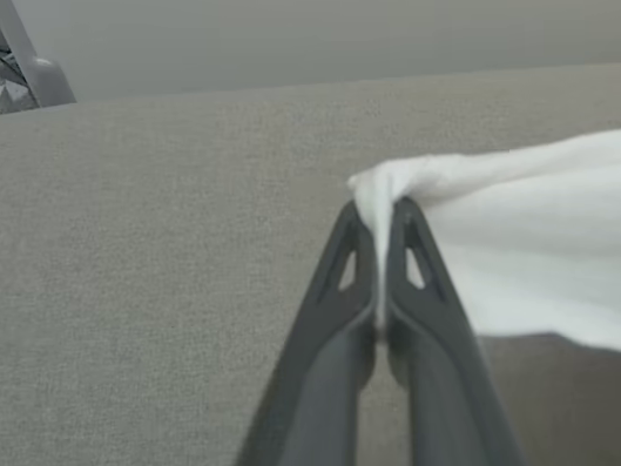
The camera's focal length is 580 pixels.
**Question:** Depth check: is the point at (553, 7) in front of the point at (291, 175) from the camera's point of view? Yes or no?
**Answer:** No.

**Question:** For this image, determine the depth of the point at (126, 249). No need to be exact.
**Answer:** 392 mm.

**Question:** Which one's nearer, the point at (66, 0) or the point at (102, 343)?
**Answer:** The point at (102, 343).

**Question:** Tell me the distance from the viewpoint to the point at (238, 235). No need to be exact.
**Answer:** 391 mm.

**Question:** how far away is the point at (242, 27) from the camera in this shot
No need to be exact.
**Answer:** 701 mm.

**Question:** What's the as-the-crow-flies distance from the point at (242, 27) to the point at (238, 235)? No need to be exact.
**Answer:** 405 mm.

